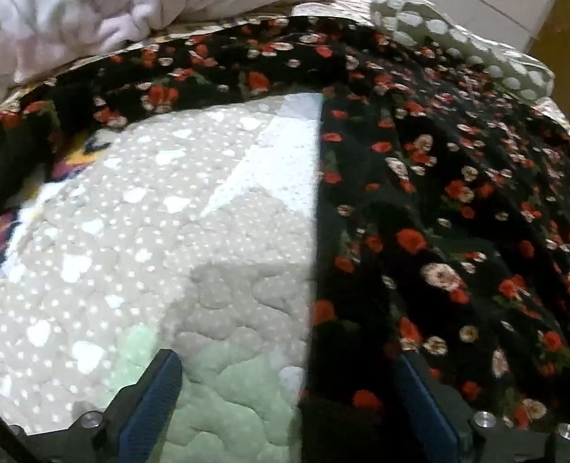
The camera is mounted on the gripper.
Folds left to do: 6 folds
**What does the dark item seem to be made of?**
It seems to be made of soft fabric.

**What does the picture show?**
A dark garment or cloth with a red and cream floral print lies spread over a pale quilted cover with white hearts, with gripper fingers at the bottom edge.

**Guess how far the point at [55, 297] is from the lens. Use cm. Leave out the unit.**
11.2

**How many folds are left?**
6 folds

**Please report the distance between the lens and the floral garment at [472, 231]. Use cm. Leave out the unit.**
19.1

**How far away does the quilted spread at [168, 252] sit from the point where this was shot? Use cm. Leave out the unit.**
14.2

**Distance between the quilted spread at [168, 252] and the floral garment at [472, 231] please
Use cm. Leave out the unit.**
19.0

